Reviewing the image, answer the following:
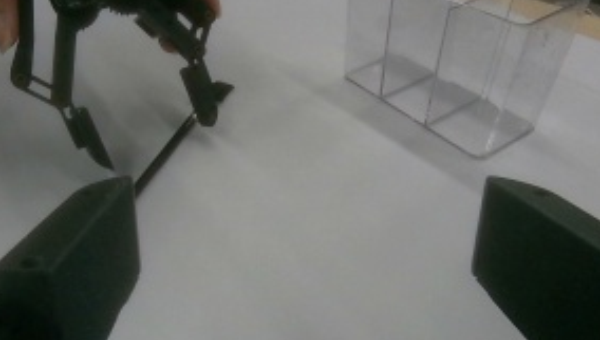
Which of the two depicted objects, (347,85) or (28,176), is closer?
(28,176)

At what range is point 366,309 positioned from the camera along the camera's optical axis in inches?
8.30

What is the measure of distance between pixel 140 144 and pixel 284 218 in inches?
4.57

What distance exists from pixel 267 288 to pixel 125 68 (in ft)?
0.798

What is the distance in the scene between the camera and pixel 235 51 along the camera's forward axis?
38.8 centimetres

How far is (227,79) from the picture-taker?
35.6cm

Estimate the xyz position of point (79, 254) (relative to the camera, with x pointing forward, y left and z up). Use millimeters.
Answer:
(66, 33, -13)

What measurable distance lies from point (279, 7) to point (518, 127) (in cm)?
26.3

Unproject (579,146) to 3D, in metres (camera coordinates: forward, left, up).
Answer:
(0.298, -0.172, 0.014)

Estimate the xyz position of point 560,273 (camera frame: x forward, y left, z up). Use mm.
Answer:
(78, -42, -17)

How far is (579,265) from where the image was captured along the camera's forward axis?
0.244 ft

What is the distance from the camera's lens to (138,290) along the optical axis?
0.215 meters

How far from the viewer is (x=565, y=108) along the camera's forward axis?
32.7 centimetres

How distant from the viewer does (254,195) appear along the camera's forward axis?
26.3cm

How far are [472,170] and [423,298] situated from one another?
98 mm

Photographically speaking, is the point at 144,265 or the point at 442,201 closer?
the point at 144,265

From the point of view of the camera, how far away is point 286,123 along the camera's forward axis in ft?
1.032

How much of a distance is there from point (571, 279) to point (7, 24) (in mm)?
263

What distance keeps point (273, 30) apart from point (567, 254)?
37.6 centimetres

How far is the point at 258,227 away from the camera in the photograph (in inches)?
9.70

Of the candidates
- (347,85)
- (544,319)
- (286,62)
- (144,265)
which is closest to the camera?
(544,319)

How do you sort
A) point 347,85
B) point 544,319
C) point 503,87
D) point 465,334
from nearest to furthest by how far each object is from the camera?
point 544,319 → point 465,334 → point 503,87 → point 347,85

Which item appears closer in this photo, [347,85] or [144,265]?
[144,265]
